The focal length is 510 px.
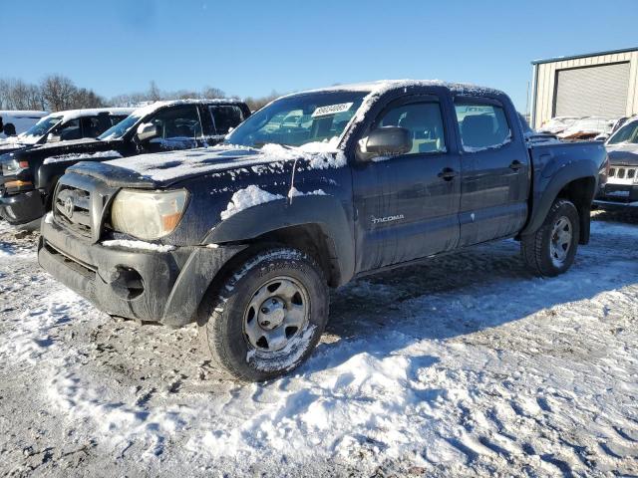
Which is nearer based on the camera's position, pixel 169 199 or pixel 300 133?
pixel 169 199

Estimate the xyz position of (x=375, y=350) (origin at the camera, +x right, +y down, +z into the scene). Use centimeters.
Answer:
(38, 75, 346)

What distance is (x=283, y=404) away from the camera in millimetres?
2742

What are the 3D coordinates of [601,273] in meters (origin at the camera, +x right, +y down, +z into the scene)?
(2.93, 0.36, 5.32)

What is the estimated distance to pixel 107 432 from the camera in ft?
8.45

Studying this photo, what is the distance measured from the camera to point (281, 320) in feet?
10.2

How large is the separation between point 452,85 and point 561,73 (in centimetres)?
2508

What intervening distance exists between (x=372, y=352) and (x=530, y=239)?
2.48 m

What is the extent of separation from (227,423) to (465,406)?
4.15 ft

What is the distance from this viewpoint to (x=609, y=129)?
53.2ft

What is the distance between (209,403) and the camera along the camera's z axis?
2840 millimetres

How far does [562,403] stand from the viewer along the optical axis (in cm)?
281

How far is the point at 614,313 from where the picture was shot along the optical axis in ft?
13.8

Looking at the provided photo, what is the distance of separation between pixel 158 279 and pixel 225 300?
1.26 feet

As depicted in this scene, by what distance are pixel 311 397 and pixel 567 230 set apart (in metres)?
3.75

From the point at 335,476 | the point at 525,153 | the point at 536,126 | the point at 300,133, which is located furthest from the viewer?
the point at 536,126

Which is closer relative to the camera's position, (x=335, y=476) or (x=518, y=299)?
(x=335, y=476)

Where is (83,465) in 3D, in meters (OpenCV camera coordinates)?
(-1.08, 1.04, 2.35)

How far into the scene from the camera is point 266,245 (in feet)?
9.93

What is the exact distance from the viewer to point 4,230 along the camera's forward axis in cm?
776

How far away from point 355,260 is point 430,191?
84 centimetres

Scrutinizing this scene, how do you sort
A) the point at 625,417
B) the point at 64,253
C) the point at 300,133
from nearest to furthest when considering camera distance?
the point at 625,417
the point at 64,253
the point at 300,133

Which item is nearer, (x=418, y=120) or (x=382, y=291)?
(x=418, y=120)
